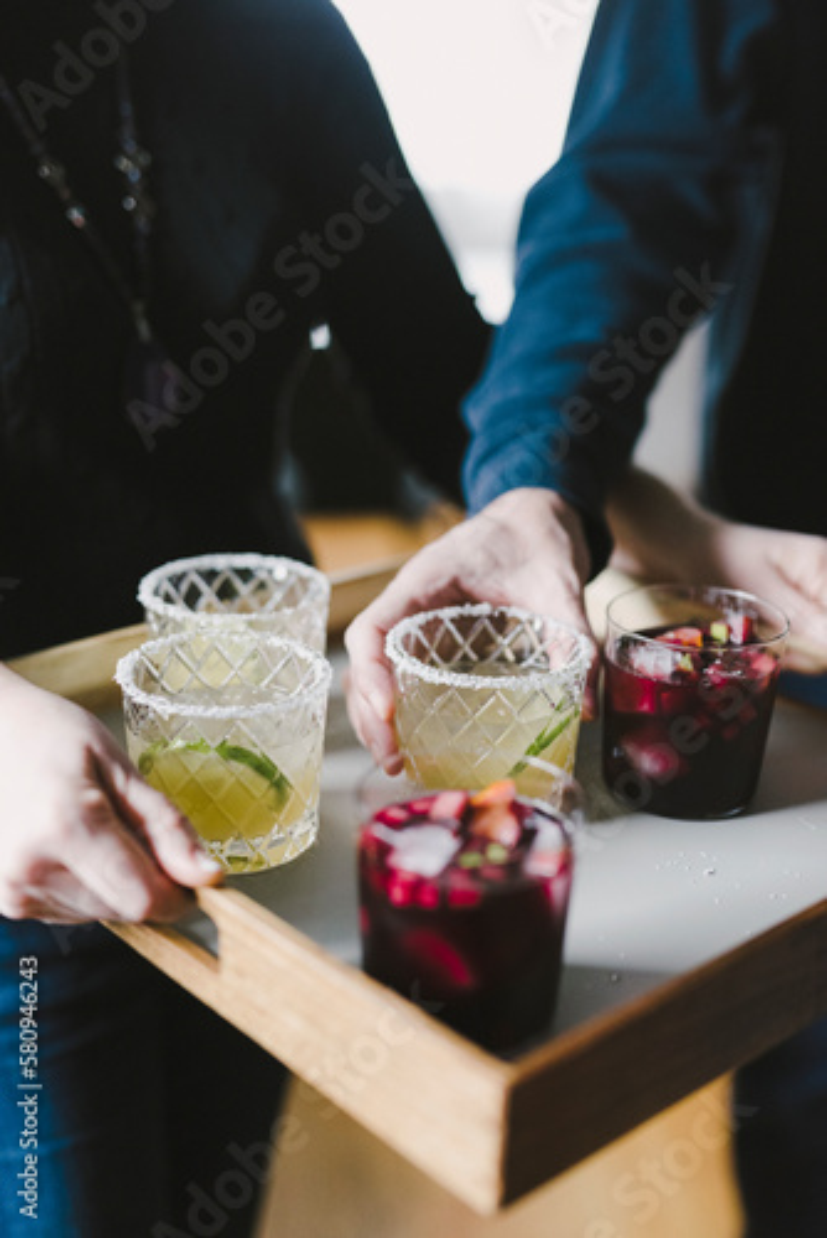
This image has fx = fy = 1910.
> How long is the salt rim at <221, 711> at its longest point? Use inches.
3.3
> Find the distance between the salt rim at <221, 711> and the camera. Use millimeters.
722
